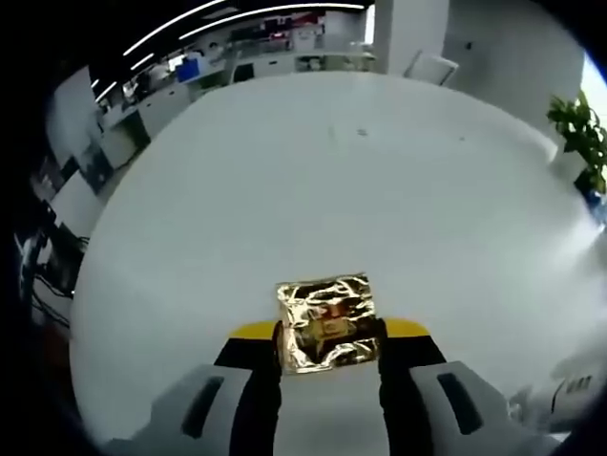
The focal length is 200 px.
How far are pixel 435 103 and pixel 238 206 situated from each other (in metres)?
0.556

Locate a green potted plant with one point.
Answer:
(578, 128)

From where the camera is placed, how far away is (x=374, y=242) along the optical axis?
15.5 cm

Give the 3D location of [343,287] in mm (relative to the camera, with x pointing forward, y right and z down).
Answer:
(134, 27, 41)

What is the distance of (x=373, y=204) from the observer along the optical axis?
0.179m

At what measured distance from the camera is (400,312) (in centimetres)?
12.0

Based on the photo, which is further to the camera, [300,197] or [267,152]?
[267,152]

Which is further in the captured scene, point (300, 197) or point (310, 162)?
point (310, 162)

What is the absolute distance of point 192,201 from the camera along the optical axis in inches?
8.29

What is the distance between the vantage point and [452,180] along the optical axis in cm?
19.3

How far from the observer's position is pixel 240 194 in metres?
0.205

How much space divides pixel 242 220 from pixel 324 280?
0.310 feet

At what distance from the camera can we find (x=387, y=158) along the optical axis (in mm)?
222

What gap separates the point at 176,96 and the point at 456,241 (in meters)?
2.557

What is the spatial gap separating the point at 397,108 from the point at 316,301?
1.328 ft

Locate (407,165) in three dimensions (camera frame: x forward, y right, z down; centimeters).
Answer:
(21.1, 12.2, -7.6)

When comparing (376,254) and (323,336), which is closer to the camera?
(323,336)

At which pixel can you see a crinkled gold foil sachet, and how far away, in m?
[326,322], 0.120 m

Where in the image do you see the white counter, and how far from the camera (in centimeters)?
(381, 190), 18.9 centimeters

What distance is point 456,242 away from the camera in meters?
0.145
